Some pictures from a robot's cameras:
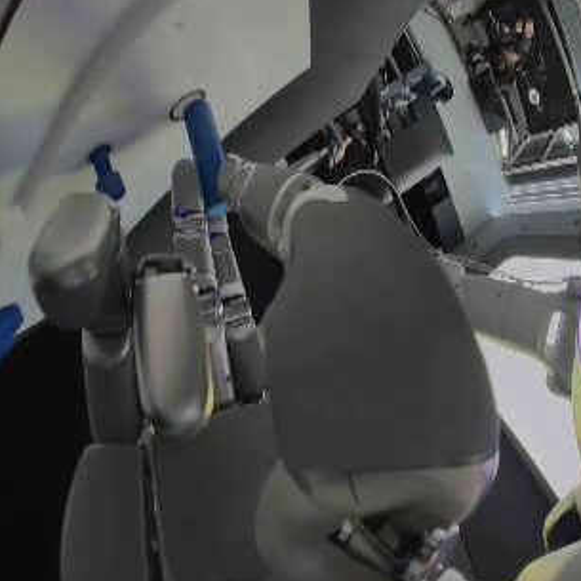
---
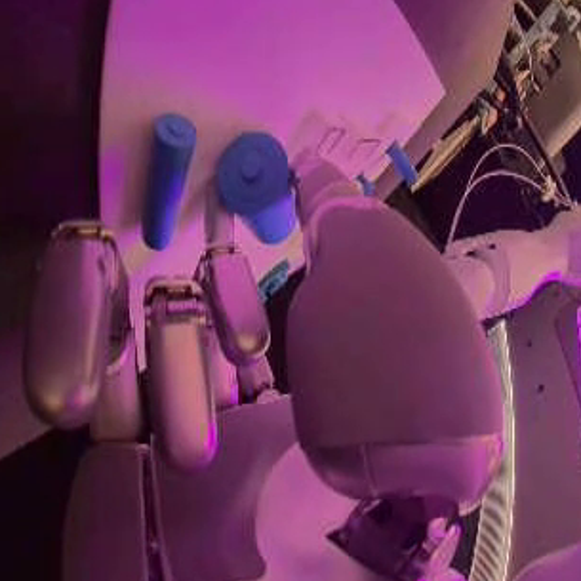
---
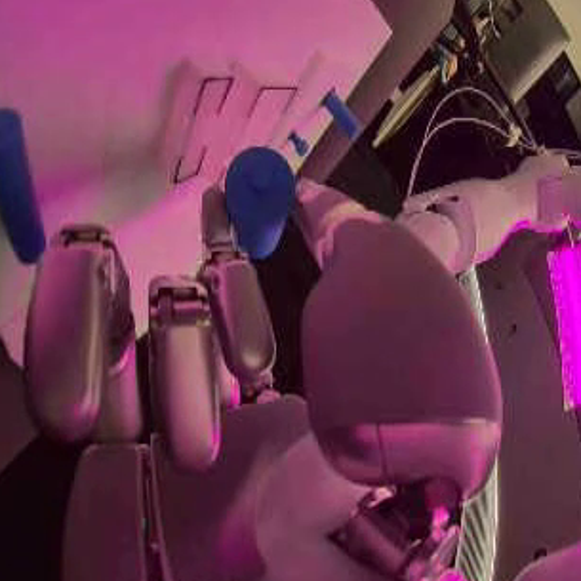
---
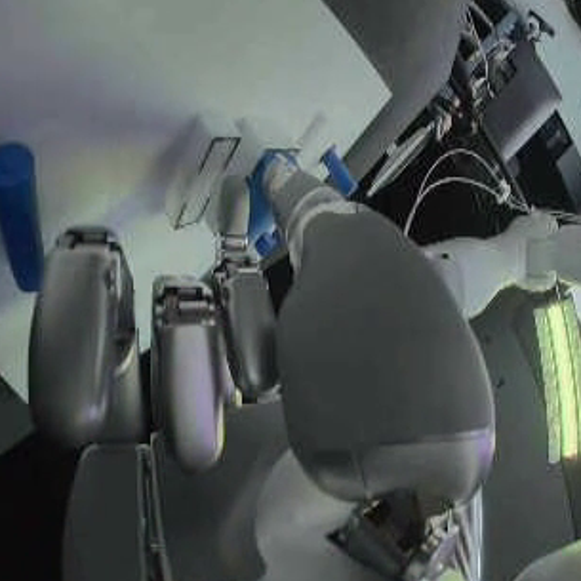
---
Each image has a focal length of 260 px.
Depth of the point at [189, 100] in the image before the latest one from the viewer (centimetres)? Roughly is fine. Approx. 9 cm
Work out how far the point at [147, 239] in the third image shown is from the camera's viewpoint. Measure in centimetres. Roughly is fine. Approx. 17 cm
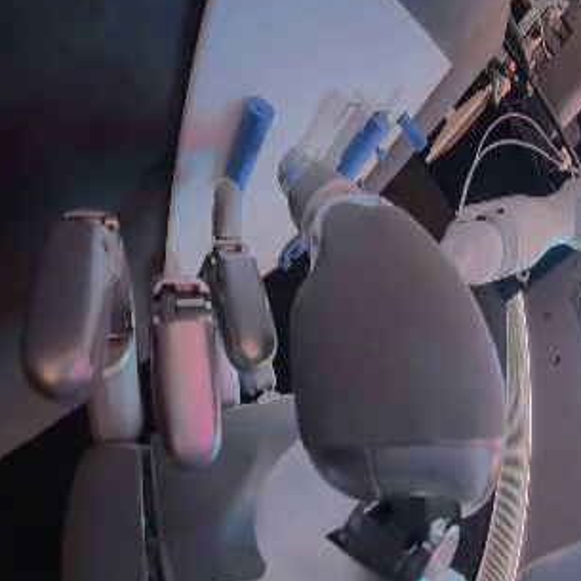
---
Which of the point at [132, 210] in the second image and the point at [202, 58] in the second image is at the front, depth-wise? The point at [202, 58] in the second image
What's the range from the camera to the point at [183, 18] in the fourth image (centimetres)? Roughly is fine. Approx. 6 cm
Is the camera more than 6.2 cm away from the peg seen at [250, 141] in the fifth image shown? Yes
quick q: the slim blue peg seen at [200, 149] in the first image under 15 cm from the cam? Yes
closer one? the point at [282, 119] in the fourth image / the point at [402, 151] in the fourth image The point at [282, 119] in the fourth image
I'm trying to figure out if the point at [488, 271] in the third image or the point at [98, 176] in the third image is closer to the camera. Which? The point at [98, 176] in the third image
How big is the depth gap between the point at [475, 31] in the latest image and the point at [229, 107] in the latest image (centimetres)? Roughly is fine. Approx. 12 cm
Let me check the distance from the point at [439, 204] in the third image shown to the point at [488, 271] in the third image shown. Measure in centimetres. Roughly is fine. Approx. 306 cm
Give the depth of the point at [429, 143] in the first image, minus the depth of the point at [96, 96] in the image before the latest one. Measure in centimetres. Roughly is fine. 122 cm
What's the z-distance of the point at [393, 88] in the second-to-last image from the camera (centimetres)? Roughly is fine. Approx. 27 cm
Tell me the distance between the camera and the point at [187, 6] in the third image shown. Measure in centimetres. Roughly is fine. Approx. 7 cm
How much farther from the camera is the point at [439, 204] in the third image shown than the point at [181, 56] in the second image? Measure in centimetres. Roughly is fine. 27 cm
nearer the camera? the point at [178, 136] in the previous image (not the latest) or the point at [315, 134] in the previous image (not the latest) The point at [178, 136] in the previous image (not the latest)
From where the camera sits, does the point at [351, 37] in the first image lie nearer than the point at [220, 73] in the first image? No
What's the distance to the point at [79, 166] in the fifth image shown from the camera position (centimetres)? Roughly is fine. Approx. 8 cm
